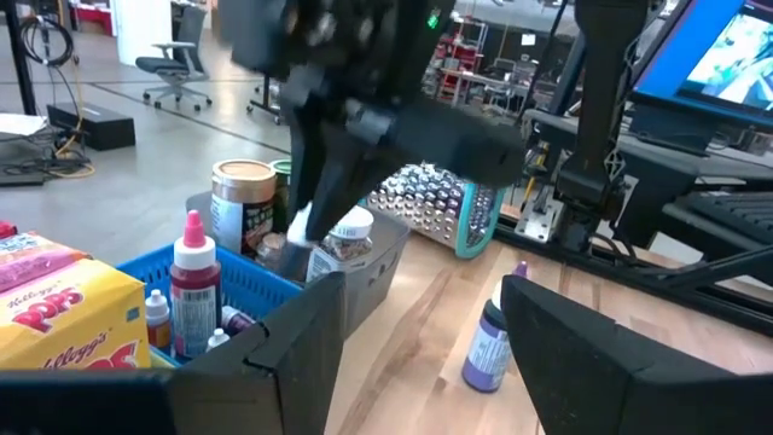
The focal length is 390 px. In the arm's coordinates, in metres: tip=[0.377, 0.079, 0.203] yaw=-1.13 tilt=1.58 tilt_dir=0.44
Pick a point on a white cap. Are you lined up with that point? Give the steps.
White cap: pixel (353, 227)
Spot straight below the gripper: below the picture
Gap right in the picture ≈ -0.027 m
Gap up in the picture ≈ 0.208 m
Picture right, in the arm's axes = (cos(yaw), sin(yaw)) = (cos(-1.13), sin(-1.13)) = (0.427, -0.904)
Picture up, in the arm's axes = (-sin(yaw), cos(yaw)) = (0.904, 0.427)
Move = gap right × picture right + gap up × picture up = -0.027 × (0.427, -0.904) + 0.208 × (0.904, 0.427) = (0.177, 0.113) m
Goal = tip + move = (0.377, 0.079) + (0.177, 0.113) = (0.554, 0.192) m
Distance to move = √(0.177² + 0.113²) = 0.210 m
Lined up (within 0.02 m)? 0.210 ≥ 0.02, so no
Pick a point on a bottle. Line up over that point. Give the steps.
Bottle: pixel (195, 271)
Spot straight below the gripper: below the picture
Gap right in the picture ≈ -0.130 m
Gap up in the picture ≈ 0.150 m
Picture right, in the arm's axes = (cos(yaw), sin(yaw)) = (cos(-1.13), sin(-1.13)) = (0.427, -0.904)
Picture up, in the arm's axes = (-sin(yaw), cos(yaw)) = (0.904, 0.427)
Move = gap right × picture right + gap up × picture up = -0.130 × (0.427, -0.904) + 0.150 × (0.904, 0.427) = (0.080, 0.182) m
Goal = tip + move = (0.377, 0.079) + (0.080, 0.182) = (0.457, 0.261) m
Distance to move = √(0.080² + 0.182²) = 0.199 m
Lined up already (within 0.02 m)? 0.199 ≥ 0.02, so no
